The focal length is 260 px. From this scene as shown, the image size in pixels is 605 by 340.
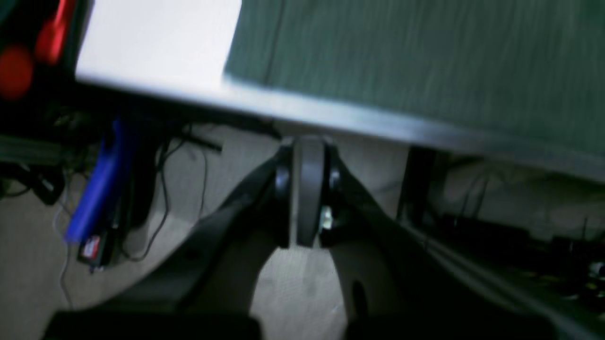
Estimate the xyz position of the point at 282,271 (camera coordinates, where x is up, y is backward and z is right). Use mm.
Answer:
(-310, -808, -80)

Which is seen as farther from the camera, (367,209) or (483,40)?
(483,40)

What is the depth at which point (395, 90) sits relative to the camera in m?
0.13

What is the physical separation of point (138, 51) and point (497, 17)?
0.631 ft

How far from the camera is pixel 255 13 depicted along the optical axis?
0.456 ft

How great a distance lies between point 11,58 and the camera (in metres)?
0.13

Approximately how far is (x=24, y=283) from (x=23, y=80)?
146.7 centimetres

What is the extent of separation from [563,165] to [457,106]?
5.2 centimetres

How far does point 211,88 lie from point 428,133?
11.8 cm

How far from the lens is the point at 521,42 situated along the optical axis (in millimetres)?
117

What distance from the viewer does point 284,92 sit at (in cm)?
13.5

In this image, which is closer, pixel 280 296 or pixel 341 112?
pixel 341 112

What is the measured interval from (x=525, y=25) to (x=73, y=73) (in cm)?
25.0

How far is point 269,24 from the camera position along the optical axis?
5.41 inches

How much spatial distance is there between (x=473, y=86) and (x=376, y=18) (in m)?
0.06

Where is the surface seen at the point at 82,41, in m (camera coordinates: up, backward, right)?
(0.081, -0.156, -0.139)

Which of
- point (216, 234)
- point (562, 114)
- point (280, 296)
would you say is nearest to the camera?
point (216, 234)

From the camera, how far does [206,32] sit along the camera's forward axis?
145 mm

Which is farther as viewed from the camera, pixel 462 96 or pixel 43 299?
pixel 43 299

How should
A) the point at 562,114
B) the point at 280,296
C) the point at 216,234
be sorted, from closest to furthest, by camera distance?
the point at 216,234, the point at 562,114, the point at 280,296

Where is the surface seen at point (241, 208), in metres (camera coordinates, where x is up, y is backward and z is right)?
(-0.011, -0.080, -0.021)

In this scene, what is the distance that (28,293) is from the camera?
3.425 feet

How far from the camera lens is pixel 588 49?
0.366 ft
